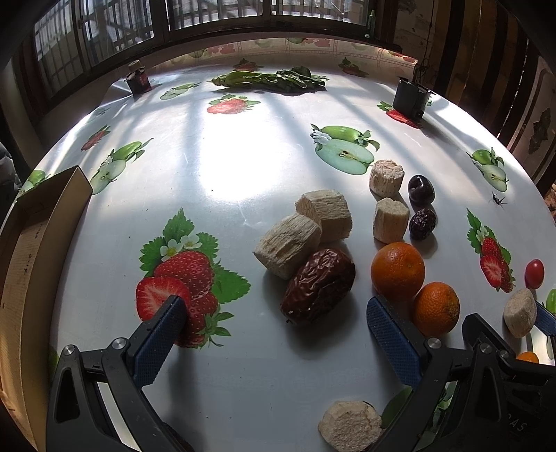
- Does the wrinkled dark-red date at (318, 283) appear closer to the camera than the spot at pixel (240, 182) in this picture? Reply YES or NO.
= YES
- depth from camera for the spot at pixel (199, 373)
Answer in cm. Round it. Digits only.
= 9
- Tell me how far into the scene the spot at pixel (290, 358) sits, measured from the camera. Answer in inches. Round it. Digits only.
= 4
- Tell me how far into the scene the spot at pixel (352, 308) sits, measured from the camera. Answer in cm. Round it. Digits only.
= 11
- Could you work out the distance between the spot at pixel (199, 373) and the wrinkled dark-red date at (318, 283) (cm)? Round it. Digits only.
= 8
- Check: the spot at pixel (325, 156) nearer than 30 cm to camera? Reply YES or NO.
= YES
